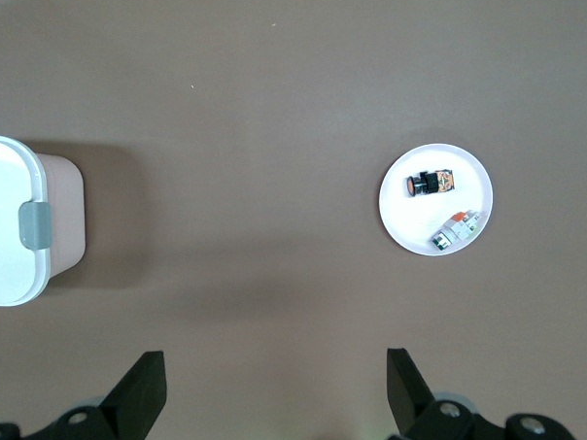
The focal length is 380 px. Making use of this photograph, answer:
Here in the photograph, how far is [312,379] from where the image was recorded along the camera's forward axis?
68.4 centimetres

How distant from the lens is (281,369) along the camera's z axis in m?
0.69

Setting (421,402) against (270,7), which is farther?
(270,7)

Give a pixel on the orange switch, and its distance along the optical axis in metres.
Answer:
(431, 185), 0.600 metres

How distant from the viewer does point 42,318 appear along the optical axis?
699 mm

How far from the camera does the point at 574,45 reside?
584mm

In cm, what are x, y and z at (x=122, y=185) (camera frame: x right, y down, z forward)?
(-29.6, -6.1, 65.7)

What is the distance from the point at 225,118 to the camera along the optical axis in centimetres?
63.2

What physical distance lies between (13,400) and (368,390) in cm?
67.6

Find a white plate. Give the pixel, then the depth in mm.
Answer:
[405,223], 632 mm

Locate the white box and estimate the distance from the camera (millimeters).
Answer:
(12, 229), 513 millimeters

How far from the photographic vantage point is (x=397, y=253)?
64.4 cm

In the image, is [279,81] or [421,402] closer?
[421,402]

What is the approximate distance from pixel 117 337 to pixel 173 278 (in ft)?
0.53

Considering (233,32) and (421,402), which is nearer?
(421,402)

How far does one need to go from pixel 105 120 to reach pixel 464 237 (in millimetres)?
631

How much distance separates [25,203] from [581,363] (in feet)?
3.03

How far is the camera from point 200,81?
62.7 centimetres

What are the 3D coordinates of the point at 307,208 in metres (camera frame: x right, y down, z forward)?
(0.024, -0.020, 0.643)

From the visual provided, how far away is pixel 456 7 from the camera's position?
23.15 inches
